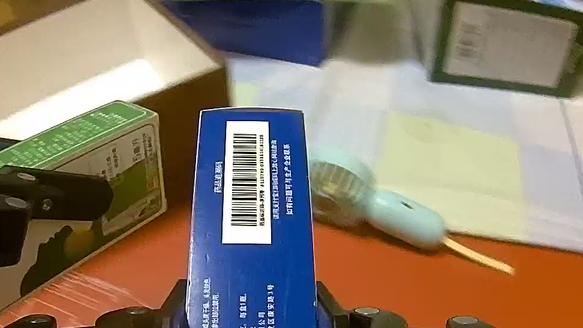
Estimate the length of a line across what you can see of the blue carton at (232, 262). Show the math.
True size ~ 3.5 cm
Edges: (189, 262), (313, 262)
Apparent size = 313 - 189 = 124 px
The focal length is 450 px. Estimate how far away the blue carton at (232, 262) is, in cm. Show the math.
Depth = focal length * true size / apparent size = 450 * 3.5 / 124 = 12.7 cm
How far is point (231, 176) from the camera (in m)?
0.139
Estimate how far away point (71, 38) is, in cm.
47.9
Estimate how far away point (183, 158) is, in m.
0.367
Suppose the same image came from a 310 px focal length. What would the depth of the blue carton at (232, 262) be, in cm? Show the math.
Depth = focal length * true size / apparent size = 310 * 3.5 / 124 = 8.8 cm
